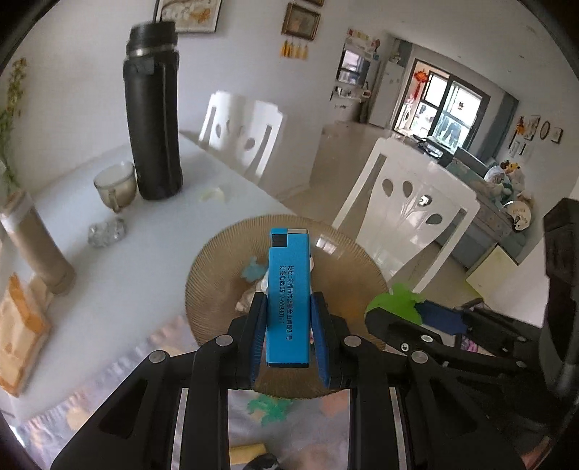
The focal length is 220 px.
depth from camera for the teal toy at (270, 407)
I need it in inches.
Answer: About 8.2 in.
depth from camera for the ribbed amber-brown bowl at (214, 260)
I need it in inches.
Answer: About 11.4 in.
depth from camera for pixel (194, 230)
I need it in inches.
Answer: About 15.6 in.
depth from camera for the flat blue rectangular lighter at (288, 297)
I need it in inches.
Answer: About 4.1 in.
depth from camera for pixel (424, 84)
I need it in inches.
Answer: About 143.3 in.
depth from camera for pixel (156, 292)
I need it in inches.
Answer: About 11.6 in.
